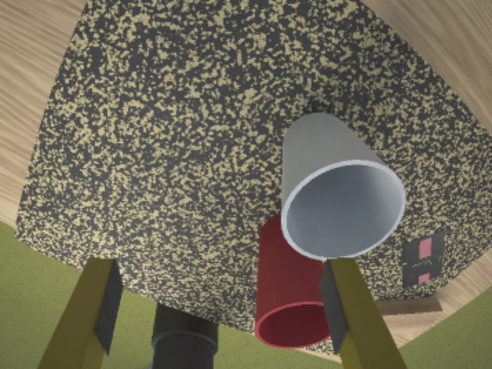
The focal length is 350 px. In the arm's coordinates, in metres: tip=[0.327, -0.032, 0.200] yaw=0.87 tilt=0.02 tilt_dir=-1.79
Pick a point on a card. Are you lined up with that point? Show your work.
Card: pixel (422, 259)
Where the gripper would land: (225, 95)
Gap right in the picture ≈ 0.230 m
Gap up in the picture ≈ -0.179 m
Picture right, in the arm's axes = (cos(yaw), sin(yaw)) = (cos(0.87), sin(0.87)) = (0.645, 0.764)
Picture up, in the arm's axes = (-sin(yaw), cos(yaw)) = (-0.764, 0.645)
Move = gap right · picture right + gap up · picture up = 0.230 · (0.645, 0.764) + (-0.179) · (-0.764, 0.645) = (0.285, 0.060) m
New position = tip + move = (0.327, -0.032) + (0.285, 0.060) = (0.612, 0.028) m
Length of the move = √(0.285² + 0.060²) = 0.291 m
Lined up (within 0.02 m)? 0.291 ≥ 0.02, so no
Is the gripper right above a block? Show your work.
Block: pixel (410, 314)
Where the gripper would land: (225, 95)
Gap right in the picture ≈ 0.237 m
Gap up in the picture ≈ -0.258 m
Picture right, in the arm's axes = (cos(yaw), sin(yaw)) = (cos(0.87), sin(0.87)) = (0.645, 0.764)
Picture up, in the arm's axes = (-sin(yaw), cos(yaw)) = (-0.764, 0.645)
Move = gap right · picture right + gap up · picture up = 0.237 · (0.645, 0.764) + (-0.258) · (-0.764, 0.645) = (0.350, 0.015) m
New position = tip + move = (0.327, -0.032) + (0.350, 0.015) = (0.677, -0.017) m
Length of the move = √(0.350² + 0.015²) = 0.350 m
Lined up (within 0.02 m)? 0.350 ≥ 0.02, so no
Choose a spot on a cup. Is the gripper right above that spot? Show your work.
Cup: pixel (338, 196)
Where the gripper would land: (225, 95)
Gap right in the picture ≈ 0.088 m
Gap up in the picture ≈ -0.064 m
Picture right, in the arm's axes = (cos(yaw), sin(yaw)) = (cos(0.87), sin(0.87)) = (0.645, 0.764)
Picture up, in the arm's axes = (-sin(yaw), cos(yaw)) = (-0.764, 0.645)
Move = gap right · picture right + gap up · picture up = 0.088 · (0.645, 0.764) + (-0.064) · (-0.764, 0.645) = (0.106, 0.026) m
New position = tip + move = (0.327, -0.032) + (0.106, 0.026) = (0.433, -0.006) m
Length of the move = √(0.106² + 0.026²) = 0.109 m
Lined up (within 0.02 m)? 0.109 ≥ 0.02, so no
